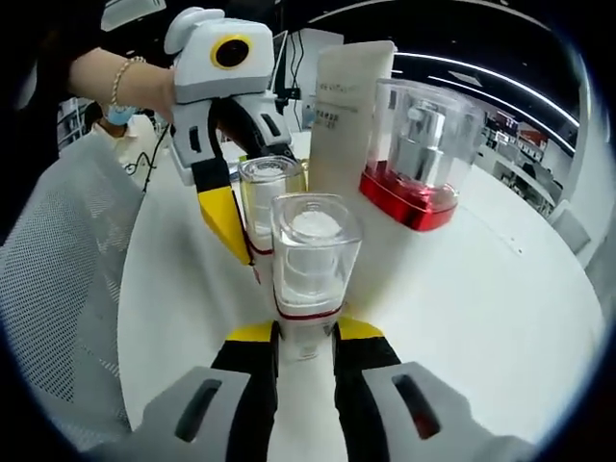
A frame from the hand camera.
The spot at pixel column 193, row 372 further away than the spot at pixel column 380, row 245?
nope
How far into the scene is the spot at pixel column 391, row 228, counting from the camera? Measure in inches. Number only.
2.8
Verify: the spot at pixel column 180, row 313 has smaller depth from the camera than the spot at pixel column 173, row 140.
nope
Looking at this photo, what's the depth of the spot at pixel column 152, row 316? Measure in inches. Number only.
5.6
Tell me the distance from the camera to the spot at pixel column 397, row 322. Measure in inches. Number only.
6.2
